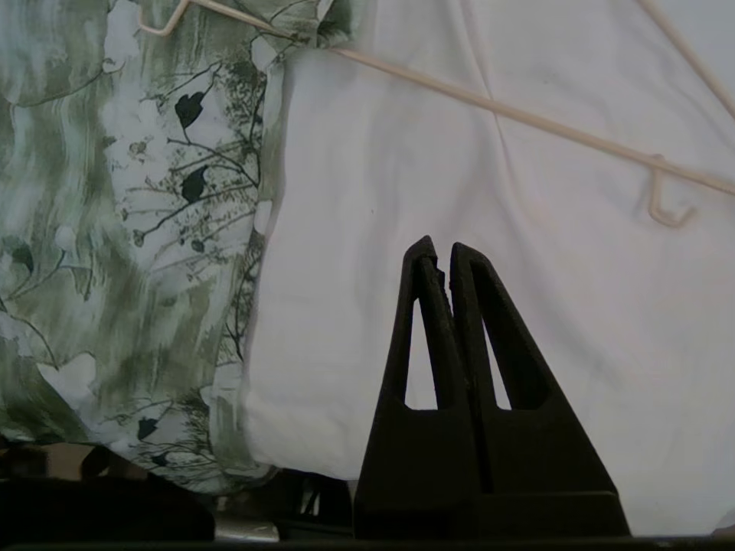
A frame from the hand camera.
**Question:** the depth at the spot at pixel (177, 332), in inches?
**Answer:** 12.4 in.

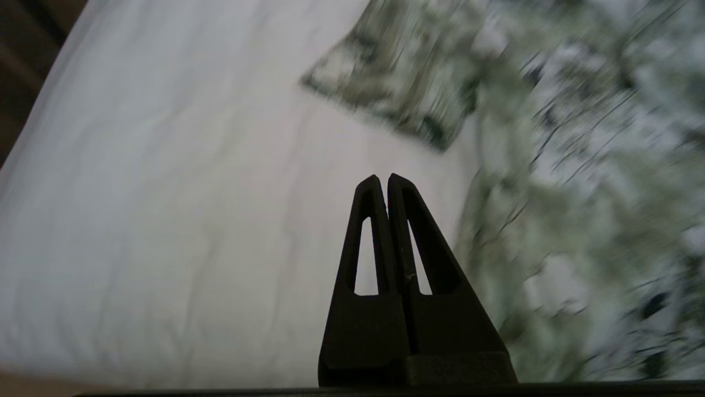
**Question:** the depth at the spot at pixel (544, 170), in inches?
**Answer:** 12.0 in.

